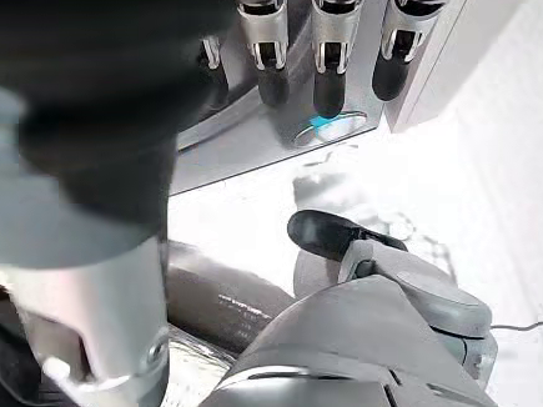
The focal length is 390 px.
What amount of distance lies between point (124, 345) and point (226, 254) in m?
0.587

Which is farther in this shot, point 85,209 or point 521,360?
point 521,360

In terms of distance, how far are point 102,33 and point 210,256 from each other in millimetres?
633

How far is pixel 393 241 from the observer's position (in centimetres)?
61.2

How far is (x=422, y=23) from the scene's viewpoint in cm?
12.6

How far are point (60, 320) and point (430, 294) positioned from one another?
314 millimetres

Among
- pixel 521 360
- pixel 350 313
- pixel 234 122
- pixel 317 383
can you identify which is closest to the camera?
pixel 317 383

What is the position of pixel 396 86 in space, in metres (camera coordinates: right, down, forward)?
(0.054, -0.050, 0.169)

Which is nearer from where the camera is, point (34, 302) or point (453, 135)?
point (34, 302)

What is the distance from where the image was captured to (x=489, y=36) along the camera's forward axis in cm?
41.2

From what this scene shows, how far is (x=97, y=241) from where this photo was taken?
2.63 inches

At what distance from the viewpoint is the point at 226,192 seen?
0.681 m

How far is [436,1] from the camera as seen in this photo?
0.362 feet

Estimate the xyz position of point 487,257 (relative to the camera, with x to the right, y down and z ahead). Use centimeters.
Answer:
(33.1, 8.3, 60.0)

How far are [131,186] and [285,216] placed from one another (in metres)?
0.597

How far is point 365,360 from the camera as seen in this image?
0.155 meters

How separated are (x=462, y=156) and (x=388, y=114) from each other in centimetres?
13.8

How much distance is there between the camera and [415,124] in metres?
0.636

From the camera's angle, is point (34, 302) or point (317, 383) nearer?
point (34, 302)

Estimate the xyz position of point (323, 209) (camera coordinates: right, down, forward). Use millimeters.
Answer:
(88, 9, 653)

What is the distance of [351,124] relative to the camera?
59.2 centimetres

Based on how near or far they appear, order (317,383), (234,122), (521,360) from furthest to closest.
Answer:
(521,360) → (234,122) → (317,383)
